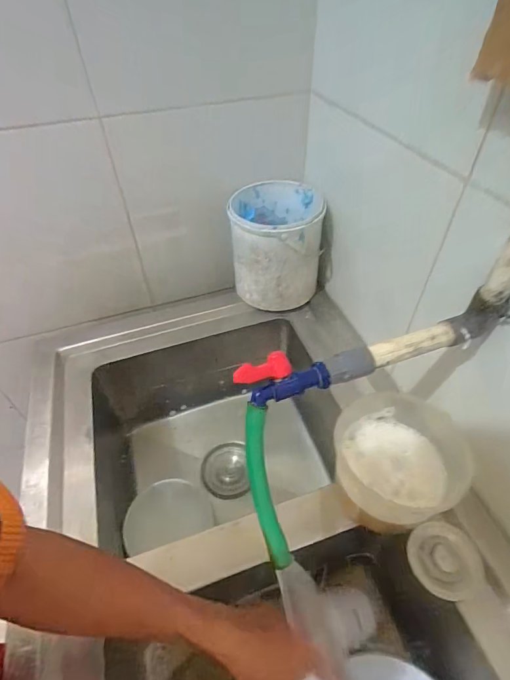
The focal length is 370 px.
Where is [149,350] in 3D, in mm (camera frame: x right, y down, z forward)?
(-207, 20, 733)

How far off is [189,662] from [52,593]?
0.361 m

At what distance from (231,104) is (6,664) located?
2.743ft

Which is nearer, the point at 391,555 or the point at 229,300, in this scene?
the point at 391,555

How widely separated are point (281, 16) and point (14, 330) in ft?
2.525

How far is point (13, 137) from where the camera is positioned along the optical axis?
1.867 feet

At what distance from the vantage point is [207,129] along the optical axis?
747mm

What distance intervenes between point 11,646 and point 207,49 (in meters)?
0.744

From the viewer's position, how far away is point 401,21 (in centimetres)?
57.1

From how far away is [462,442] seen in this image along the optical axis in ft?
1.514

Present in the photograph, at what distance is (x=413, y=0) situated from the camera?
0.528 m

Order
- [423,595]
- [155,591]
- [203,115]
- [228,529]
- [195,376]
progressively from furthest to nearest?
[195,376]
[203,115]
[423,595]
[228,529]
[155,591]

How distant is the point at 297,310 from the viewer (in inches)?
31.16

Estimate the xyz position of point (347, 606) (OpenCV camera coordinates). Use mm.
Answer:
(149, 433, 604)

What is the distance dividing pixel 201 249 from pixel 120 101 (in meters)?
0.334

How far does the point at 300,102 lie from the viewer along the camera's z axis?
706mm

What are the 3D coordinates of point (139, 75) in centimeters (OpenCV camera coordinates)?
(-20.0, -46.0, 64.8)

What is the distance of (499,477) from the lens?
17.17 inches

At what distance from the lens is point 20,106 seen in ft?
1.995

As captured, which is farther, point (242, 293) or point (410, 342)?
point (242, 293)

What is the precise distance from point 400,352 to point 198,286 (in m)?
0.662

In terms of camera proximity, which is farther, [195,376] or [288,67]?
[195,376]

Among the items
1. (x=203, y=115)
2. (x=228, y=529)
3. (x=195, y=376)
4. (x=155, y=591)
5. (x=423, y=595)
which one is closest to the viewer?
(x=155, y=591)
